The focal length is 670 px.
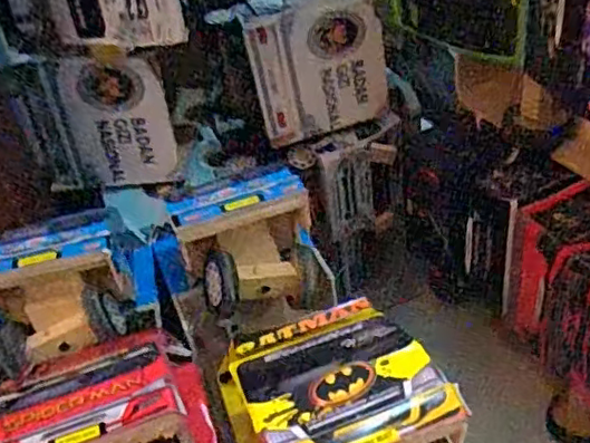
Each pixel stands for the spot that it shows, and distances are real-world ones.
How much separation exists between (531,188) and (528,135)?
49 mm

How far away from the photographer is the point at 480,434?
2.225 ft

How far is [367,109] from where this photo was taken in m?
0.710

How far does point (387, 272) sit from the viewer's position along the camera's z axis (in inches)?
28.92

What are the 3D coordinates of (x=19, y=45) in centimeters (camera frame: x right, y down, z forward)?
(-23.6, -15.0, 61.5)

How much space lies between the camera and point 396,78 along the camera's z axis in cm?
70.3

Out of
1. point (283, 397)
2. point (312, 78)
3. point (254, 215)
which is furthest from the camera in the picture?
point (312, 78)

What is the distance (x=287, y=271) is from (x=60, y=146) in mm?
290

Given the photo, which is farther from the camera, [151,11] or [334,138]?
[334,138]

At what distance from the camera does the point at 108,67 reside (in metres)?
0.602

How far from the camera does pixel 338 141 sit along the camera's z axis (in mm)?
713

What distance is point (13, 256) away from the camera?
0.471 metres

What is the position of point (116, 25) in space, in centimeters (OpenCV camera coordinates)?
(-14.3, -15.7, 57.3)

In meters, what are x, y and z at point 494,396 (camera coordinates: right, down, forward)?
(0.211, 0.185, 0.681)

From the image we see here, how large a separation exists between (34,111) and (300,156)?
0.843 feet

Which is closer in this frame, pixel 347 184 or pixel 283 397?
pixel 283 397

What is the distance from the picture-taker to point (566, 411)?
0.646m

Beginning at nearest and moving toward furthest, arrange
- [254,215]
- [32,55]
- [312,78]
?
1. [254,215]
2. [32,55]
3. [312,78]

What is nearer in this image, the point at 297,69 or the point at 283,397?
the point at 283,397

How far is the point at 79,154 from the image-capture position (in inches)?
25.64

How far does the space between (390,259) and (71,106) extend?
1.156 ft

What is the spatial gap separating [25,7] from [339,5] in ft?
0.923

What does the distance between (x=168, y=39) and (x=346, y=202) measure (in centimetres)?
25.7
